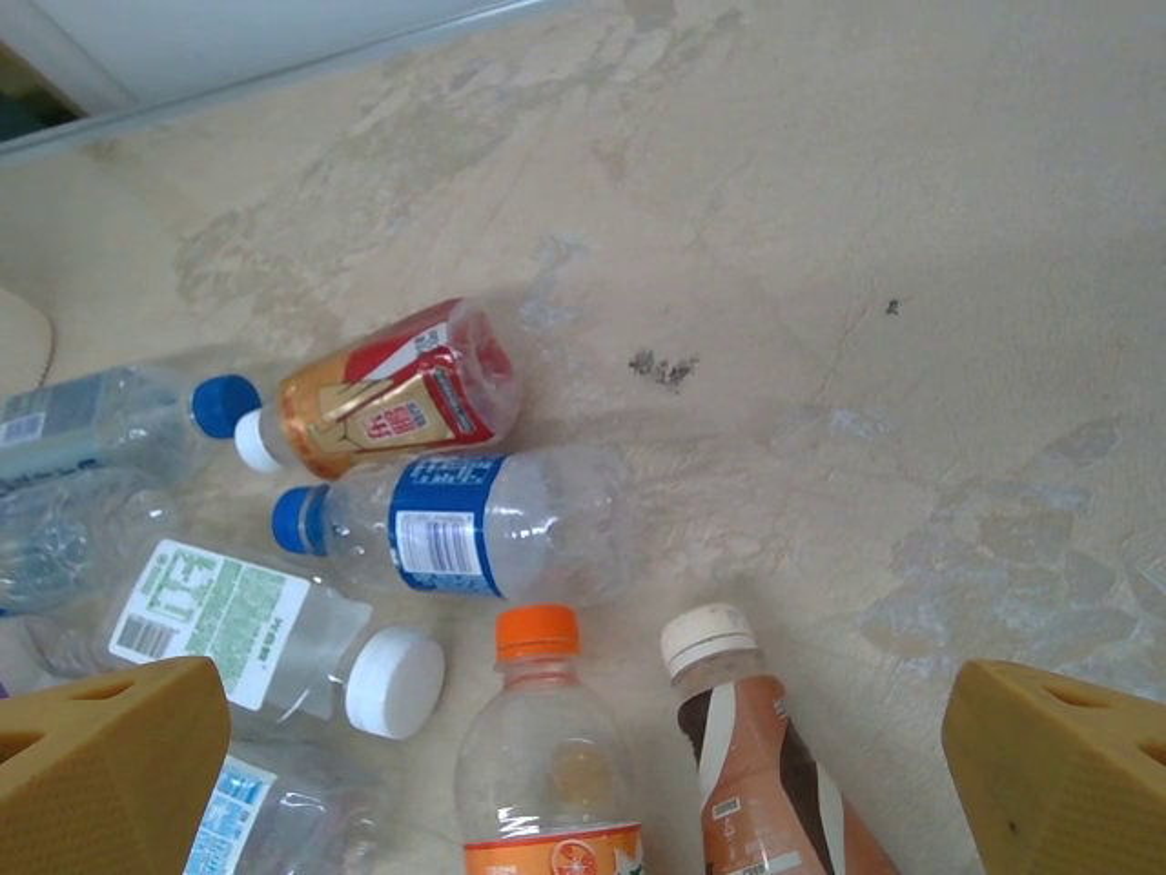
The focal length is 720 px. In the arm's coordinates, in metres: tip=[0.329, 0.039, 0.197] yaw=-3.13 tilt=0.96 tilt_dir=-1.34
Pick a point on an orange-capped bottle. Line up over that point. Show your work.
Orange-capped bottle: pixel (549, 766)
Spot straight below the gripper: (731, 747)
Error right in the image ≈ -0.057 m
Error up in the image ≈ -0.004 m
Image right, in the arm's axes = (cos(yaw), sin(yaw)) = (cos(-3.13), sin(-3.13)) = (-1.000, -0.012)
Image up, in the arm's axes = (-sin(yaw), cos(yaw)) = (0.012, -1.000)
Move = error right × image right + error up × image up = -0.057 × (-1.000, -0.012) + (-0.004) × (0.012, -1.000) = (0.057, 0.005) m
Target = tip + move = (0.329, 0.039) + (0.057, 0.005) = (0.386, 0.044) m
Length of the move = √(0.057² + 0.005²) = 0.057 m
Already lined up (within 0.02 m)? 0.057 ≥ 0.02, so no
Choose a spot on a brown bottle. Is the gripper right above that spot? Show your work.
Brown bottle: pixel (749, 784)
Spot straight below the gripper: (731, 747)
Error right in the image ≈ 0.005 m
Error up in the image ≈ -0.010 m
Image right, in the arm's axes = (cos(yaw), sin(yaw)) = (cos(-3.13), sin(-3.13)) = (-1.000, -0.012)
Image up, in the arm's axes = (-sin(yaw), cos(yaw)) = (0.012, -1.000)
Move = error right × image right + error up × image up = 0.005 × (-1.000, -0.012) + (-0.010) × (0.012, -1.000) = (-0.005, 0.010) m
Target = tip + move = (0.329, 0.039) + (-0.005, 0.010) = (0.324, 0.049) m
Length of the move = √((-0.005)² + 0.010²) = 0.011 m
Lined up (within 0.02 m)? 0.011 < 0.02, so yes
